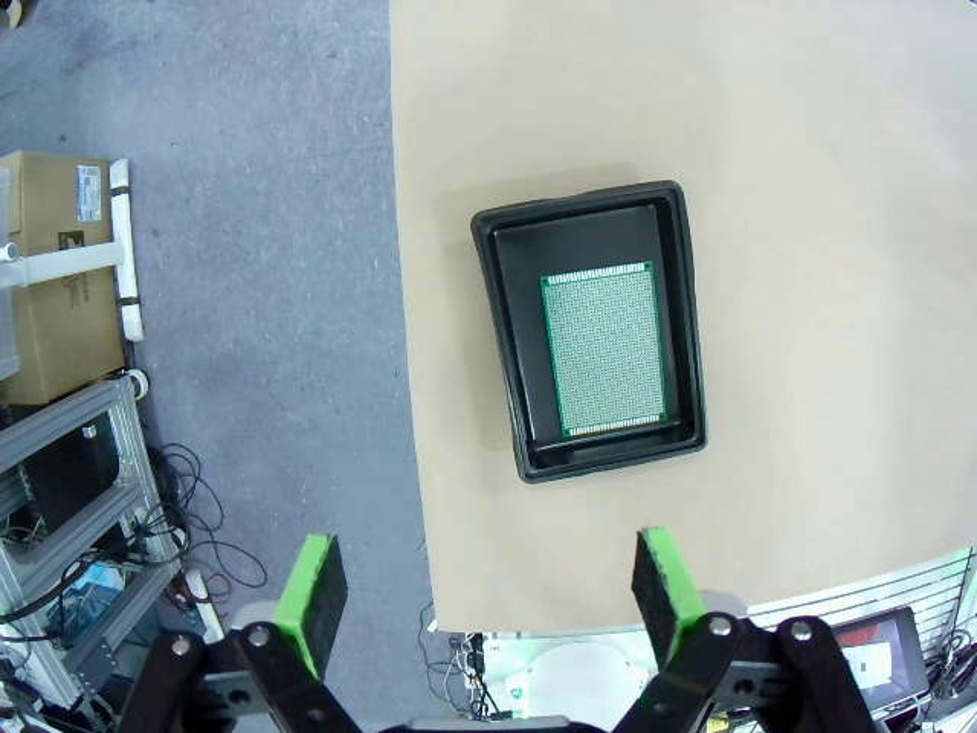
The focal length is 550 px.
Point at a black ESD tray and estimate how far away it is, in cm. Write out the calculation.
Position in the image: (608, 228)
Endpoints: (499, 347), (695, 315)
Span in pixels = √((695 - 499)² + (347 - 315)²) = 199 px
Real span ≈ 13.3 cm
Distance from the camera = focal length × real span / span in pixels = 550 × 13.3 / 199 = 36.8 cm
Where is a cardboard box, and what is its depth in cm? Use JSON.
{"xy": [66, 319], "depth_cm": 106.1}
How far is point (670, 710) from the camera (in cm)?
7.5
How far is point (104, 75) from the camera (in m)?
1.102
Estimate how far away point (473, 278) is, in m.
0.376
